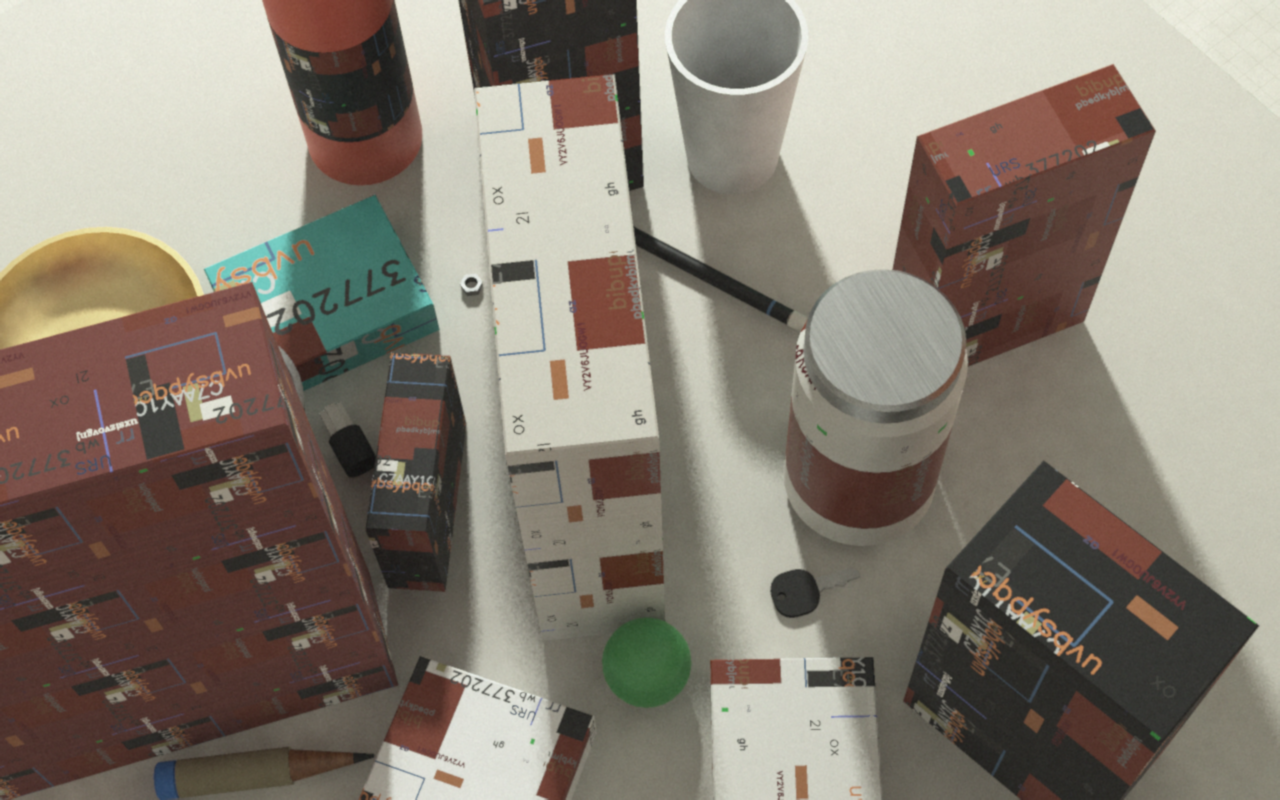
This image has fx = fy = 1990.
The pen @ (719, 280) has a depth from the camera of 985 millimetres.
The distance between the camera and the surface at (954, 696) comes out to 841 millimetres.
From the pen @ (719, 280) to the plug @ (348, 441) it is 199 millimetres.
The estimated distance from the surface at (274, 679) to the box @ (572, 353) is 219 millimetres.
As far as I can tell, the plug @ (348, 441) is 943 millimetres from the camera.
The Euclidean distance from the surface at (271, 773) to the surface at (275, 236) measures 284 millimetres.
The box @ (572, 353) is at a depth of 743 millimetres.
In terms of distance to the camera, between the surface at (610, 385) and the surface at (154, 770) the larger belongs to the surface at (154, 770).
